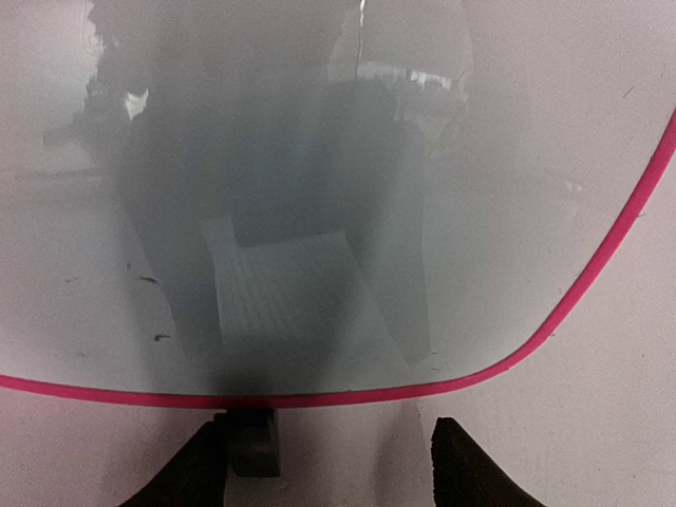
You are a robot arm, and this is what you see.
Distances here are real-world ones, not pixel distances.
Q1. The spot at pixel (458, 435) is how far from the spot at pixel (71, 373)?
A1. 4.5 inches

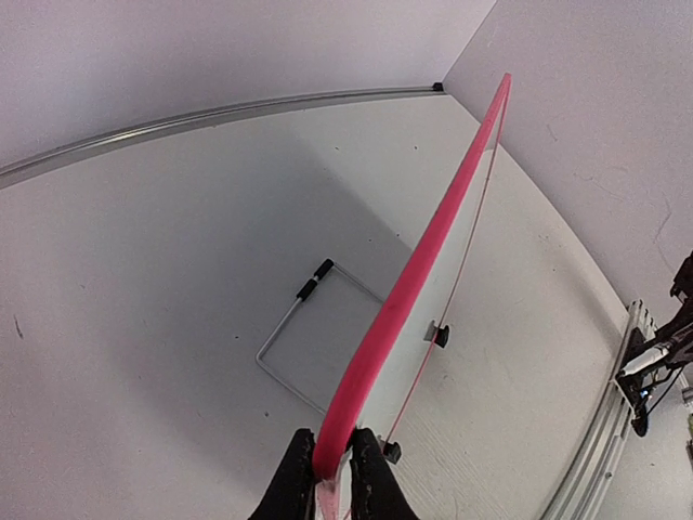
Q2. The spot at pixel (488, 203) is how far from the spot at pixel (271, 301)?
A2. 18.3 inches

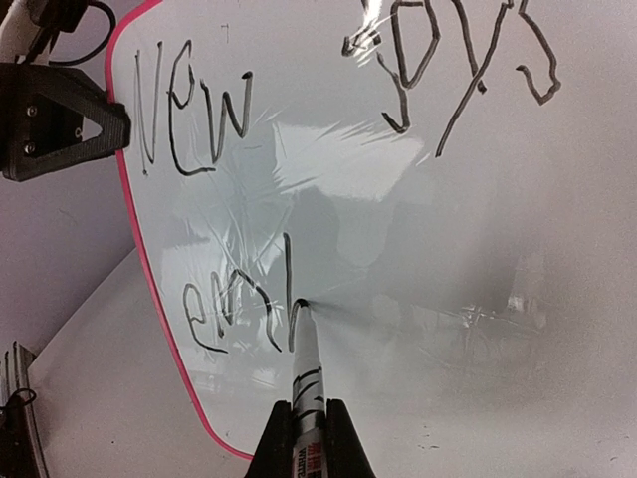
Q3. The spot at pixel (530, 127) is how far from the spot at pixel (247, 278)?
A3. 5.4 inches

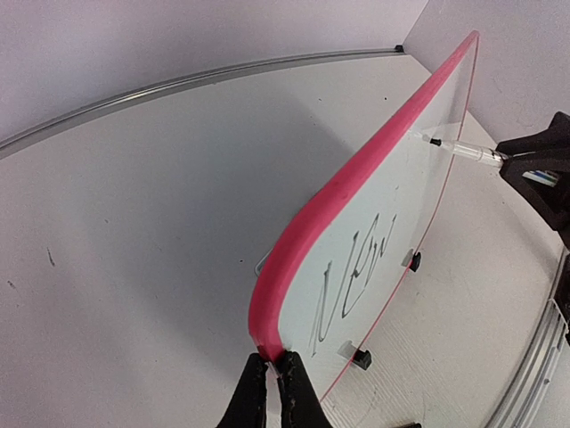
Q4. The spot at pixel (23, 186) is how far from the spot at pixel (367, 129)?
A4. 22.1 inches

